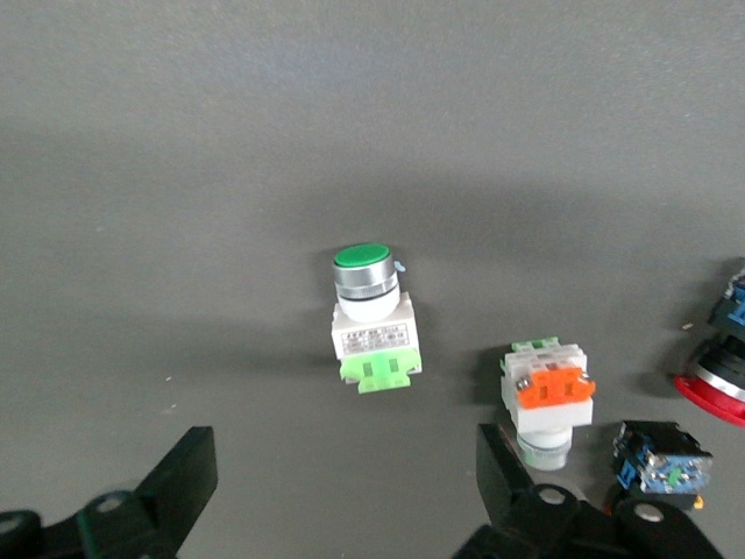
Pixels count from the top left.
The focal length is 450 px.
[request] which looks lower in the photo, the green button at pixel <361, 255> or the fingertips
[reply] the fingertips
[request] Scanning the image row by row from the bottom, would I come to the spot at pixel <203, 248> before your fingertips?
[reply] no
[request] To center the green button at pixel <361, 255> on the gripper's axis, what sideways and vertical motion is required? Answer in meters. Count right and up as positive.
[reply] (+0.004, +0.072)
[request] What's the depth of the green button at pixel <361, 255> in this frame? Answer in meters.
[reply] 0.197
